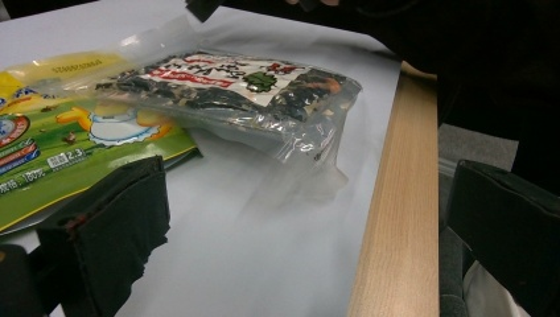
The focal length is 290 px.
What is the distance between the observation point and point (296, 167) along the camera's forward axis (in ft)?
0.698

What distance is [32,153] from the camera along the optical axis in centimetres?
16.9

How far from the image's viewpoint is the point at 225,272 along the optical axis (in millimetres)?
148

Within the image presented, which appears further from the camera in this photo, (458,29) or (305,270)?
(458,29)

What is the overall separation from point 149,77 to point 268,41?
0.211m

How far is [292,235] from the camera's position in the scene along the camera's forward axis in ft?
0.554

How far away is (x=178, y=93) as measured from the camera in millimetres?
216

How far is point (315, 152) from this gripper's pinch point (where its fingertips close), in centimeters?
7.8

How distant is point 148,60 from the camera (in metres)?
0.315

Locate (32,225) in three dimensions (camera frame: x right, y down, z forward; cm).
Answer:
(-13.5, 3.6, 15.5)

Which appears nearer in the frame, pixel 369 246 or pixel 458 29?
pixel 369 246

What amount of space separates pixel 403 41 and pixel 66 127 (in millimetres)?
341

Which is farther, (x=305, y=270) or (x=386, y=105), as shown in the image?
(x=386, y=105)

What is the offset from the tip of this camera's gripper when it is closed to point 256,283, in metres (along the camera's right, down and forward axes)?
(-0.021, 0.056, 0.032)

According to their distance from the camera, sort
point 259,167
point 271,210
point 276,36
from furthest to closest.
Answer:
point 276,36, point 259,167, point 271,210

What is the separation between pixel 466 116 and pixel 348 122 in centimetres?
114.8

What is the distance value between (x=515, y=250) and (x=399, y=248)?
13.0cm

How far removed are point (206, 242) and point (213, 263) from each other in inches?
0.53

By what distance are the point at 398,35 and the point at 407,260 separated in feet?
0.861

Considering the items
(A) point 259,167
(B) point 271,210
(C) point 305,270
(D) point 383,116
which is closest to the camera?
(C) point 305,270

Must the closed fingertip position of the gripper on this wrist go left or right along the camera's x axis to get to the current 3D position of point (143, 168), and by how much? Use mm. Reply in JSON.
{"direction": "left", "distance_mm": 47}

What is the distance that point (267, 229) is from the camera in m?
0.171

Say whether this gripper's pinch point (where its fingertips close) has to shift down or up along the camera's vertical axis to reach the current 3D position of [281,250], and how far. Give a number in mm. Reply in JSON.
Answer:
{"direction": "down", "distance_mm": 44}

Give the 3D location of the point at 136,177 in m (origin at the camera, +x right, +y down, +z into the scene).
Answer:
(-0.037, 0.005, 0.074)

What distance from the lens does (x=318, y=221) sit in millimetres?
179

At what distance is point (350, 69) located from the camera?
0.355m

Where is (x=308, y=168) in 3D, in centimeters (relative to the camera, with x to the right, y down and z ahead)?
(2.1, 0.7, 21.3)
